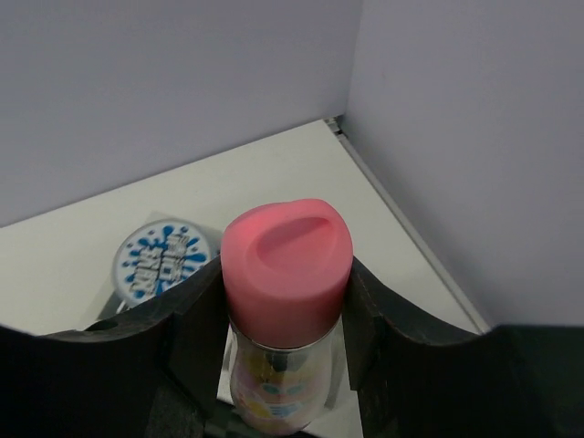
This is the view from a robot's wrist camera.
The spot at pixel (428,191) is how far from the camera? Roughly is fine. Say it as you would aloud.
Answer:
Forty-four centimetres.
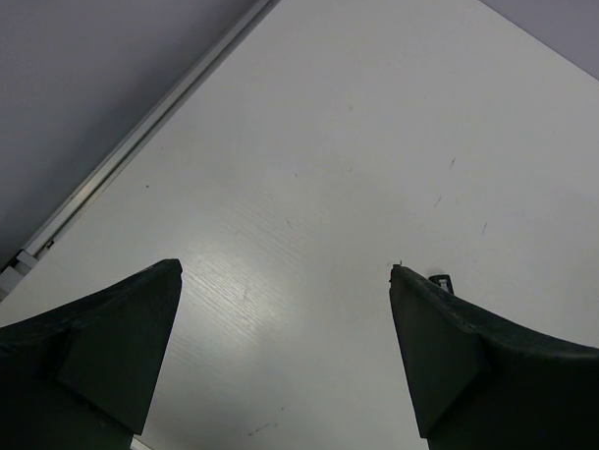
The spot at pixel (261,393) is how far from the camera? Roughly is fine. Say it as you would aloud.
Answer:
Thirty-six centimetres.
